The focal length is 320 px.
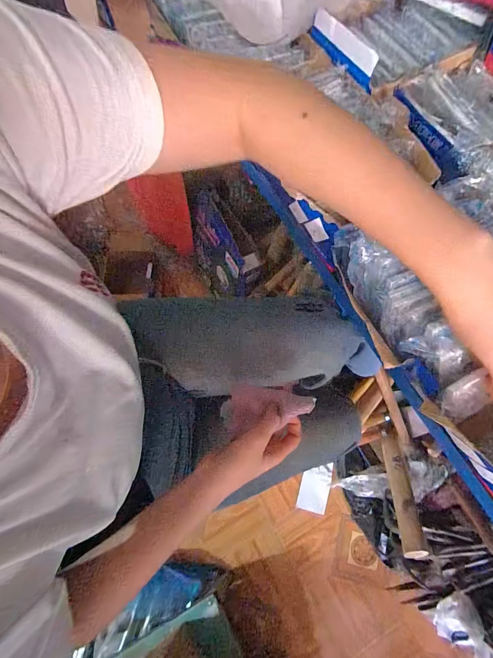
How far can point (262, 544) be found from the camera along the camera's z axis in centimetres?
91.0

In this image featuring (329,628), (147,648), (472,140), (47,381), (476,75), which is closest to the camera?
(47,381)

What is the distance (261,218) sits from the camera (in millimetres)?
463

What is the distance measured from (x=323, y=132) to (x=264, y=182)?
0.673 feet

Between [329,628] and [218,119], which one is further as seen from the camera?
[329,628]

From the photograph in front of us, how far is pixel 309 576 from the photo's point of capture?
88.4 cm

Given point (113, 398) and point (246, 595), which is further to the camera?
point (246, 595)

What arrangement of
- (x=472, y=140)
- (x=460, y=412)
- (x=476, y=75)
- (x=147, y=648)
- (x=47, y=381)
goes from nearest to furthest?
(x=47, y=381) → (x=460, y=412) → (x=472, y=140) → (x=476, y=75) → (x=147, y=648)

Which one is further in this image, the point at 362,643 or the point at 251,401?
the point at 362,643

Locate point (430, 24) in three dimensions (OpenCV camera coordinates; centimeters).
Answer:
(26.0, -41.7, 43.7)

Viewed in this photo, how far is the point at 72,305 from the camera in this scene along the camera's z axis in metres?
0.271

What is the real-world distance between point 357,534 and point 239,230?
90.9 cm

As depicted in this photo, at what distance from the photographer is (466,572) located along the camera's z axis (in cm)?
56.9

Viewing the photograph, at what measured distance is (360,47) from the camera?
388 millimetres

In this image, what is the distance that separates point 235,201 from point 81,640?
507 millimetres

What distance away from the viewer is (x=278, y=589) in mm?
871

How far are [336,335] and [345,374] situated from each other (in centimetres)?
32.5

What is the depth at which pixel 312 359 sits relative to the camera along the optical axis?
44.8cm

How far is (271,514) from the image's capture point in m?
0.938

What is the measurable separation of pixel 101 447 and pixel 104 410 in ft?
0.098

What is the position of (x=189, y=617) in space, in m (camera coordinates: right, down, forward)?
(-0.123, 0.675, 0.732)

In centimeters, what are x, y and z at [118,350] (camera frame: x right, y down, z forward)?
(-11.1, 2.3, 31.7)

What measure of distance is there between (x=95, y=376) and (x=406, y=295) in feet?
0.975
